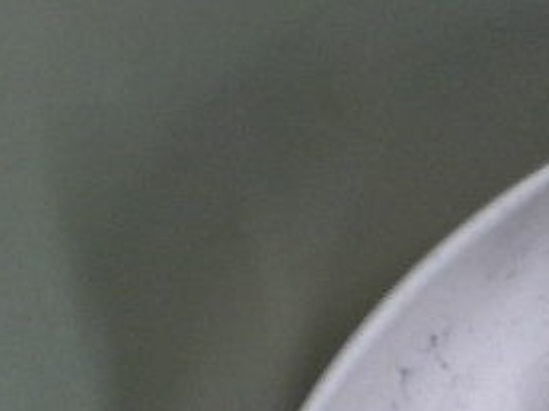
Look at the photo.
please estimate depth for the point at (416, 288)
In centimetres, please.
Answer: 15.7
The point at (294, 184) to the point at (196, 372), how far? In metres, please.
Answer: 0.039
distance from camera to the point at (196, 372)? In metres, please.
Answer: 0.175
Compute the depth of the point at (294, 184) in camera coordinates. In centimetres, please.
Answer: 17.3
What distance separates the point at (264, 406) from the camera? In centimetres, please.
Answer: 17.8
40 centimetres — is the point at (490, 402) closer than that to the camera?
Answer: Yes.
